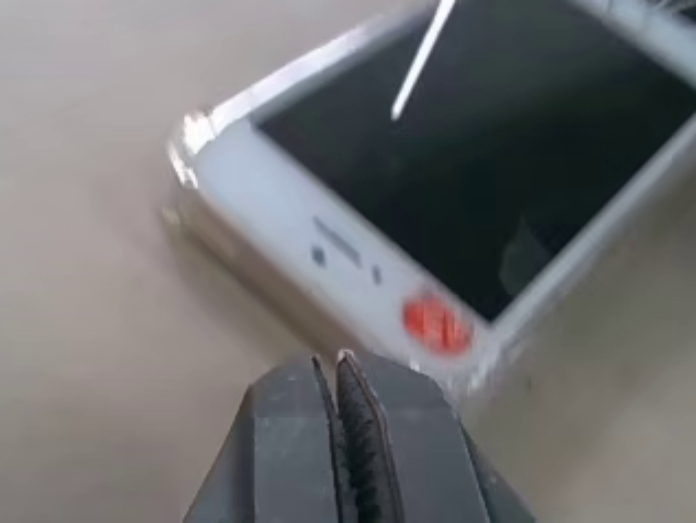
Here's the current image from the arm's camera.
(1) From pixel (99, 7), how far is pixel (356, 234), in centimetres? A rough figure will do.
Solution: 7 centimetres
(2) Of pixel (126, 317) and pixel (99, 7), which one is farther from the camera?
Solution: Pixel (99, 7)
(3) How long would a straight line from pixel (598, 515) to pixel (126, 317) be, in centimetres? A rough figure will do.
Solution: 8 centimetres
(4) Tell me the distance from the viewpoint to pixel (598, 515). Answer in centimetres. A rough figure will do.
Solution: 13 centimetres
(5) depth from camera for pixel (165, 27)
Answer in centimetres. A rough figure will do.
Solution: 17 centimetres
